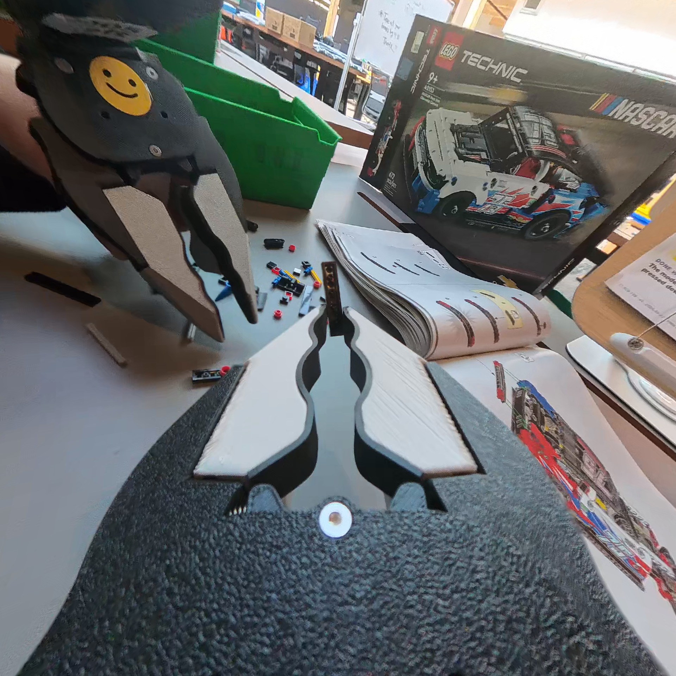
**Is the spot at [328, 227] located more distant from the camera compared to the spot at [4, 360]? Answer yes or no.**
Yes

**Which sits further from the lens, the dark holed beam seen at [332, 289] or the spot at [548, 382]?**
The spot at [548, 382]

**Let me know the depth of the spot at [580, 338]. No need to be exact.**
43 cm

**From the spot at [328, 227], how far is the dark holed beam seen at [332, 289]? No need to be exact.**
25 cm

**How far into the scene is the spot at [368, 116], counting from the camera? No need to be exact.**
459 cm

